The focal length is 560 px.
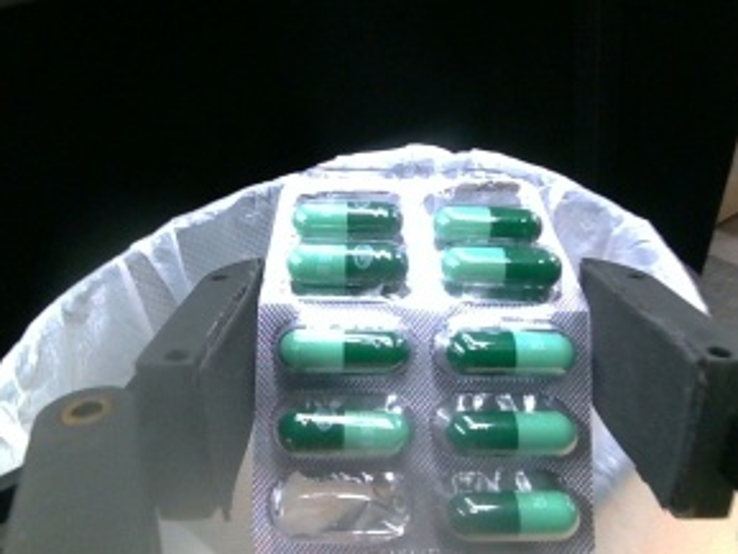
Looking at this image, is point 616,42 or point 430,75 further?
point 616,42

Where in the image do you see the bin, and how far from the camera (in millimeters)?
[108,307], 245 millimeters

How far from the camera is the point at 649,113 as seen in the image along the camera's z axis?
1.110m

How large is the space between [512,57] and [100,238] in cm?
72.5

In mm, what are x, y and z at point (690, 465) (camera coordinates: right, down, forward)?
(40, 23, 69)

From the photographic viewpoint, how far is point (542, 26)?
95.5 cm

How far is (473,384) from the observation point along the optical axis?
8.1 centimetres

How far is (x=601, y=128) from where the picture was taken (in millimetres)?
1104

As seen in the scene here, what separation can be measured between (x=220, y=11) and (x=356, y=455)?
0.748m

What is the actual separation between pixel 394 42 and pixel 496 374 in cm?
84.4

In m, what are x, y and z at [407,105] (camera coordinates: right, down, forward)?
(0.062, -0.277, 0.893)

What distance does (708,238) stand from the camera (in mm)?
1293

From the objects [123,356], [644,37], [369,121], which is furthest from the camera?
[644,37]

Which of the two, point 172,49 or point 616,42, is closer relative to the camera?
point 172,49

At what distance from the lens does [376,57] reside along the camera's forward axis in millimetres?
834

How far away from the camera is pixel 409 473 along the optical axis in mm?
79

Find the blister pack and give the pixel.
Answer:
(422,371)

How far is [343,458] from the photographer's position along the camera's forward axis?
7.8 centimetres

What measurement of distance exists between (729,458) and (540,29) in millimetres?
1032
